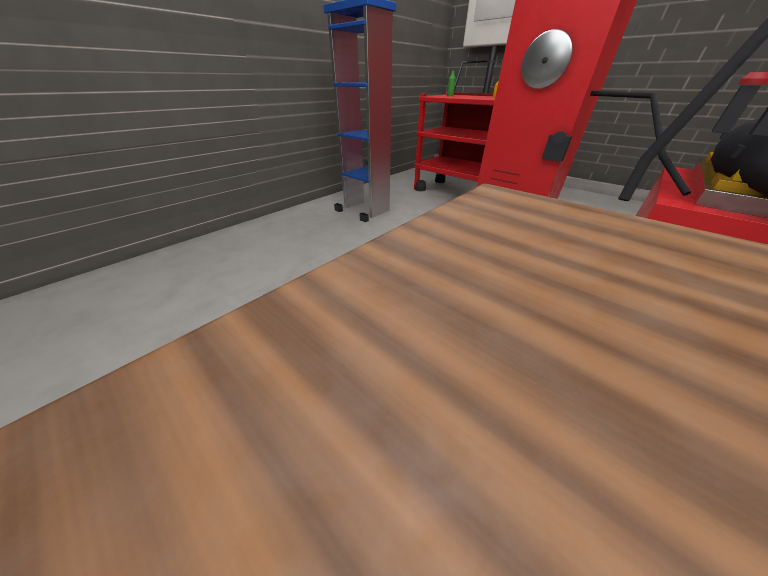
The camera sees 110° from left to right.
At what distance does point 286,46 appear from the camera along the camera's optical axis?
199.3 centimetres

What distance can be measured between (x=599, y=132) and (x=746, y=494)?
12.117ft

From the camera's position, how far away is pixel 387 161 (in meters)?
2.213

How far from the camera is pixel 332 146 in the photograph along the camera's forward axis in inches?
103.31

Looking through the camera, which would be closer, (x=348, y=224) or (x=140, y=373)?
(x=140, y=373)

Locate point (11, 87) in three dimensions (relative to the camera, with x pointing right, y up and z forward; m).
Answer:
(-1.717, 0.924, 1.243)

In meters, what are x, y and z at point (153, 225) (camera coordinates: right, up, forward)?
(-1.571, 0.426, 1.838)

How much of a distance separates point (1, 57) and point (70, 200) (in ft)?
2.043

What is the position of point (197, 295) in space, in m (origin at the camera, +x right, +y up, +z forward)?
(-1.044, -0.042, 1.509)

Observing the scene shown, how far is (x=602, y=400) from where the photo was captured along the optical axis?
147 millimetres

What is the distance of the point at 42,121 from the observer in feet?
4.402

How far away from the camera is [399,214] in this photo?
2425 millimetres

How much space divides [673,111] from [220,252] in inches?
154.26

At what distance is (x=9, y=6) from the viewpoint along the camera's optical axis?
1.163 metres

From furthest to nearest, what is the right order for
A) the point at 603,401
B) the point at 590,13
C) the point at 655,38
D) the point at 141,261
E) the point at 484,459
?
the point at 655,38 → the point at 141,261 → the point at 590,13 → the point at 603,401 → the point at 484,459

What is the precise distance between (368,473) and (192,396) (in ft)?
0.345

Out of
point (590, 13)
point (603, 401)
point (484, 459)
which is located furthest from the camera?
point (590, 13)

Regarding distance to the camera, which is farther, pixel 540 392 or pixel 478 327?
pixel 478 327

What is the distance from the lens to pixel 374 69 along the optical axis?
177.3 cm

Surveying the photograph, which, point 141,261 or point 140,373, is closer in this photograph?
point 140,373

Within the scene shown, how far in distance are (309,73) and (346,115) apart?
49.5 centimetres

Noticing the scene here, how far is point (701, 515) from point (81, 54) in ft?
7.905

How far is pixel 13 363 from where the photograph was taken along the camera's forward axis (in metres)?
1.145
